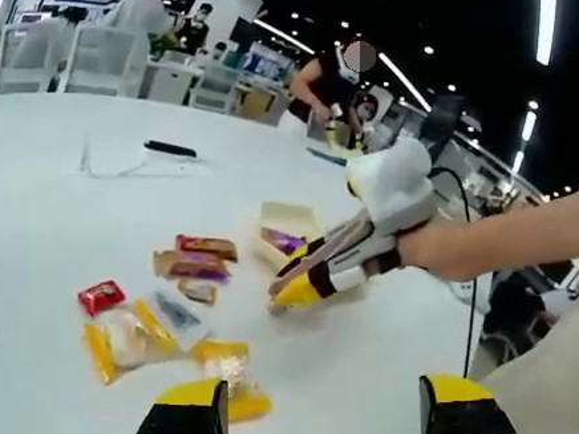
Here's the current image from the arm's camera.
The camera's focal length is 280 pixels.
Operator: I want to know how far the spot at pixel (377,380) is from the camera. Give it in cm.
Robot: 27.1 centimeters.
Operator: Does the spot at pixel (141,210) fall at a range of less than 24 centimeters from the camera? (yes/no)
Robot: No
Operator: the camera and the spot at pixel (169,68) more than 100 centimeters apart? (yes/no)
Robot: Yes
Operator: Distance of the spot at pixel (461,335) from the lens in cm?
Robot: The camera is 43.1 centimeters from the spot at pixel (461,335).
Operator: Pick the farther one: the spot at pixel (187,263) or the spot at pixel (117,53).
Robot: The spot at pixel (117,53), it's more distant.
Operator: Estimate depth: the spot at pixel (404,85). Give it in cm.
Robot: Approximately 459.6 centimeters.
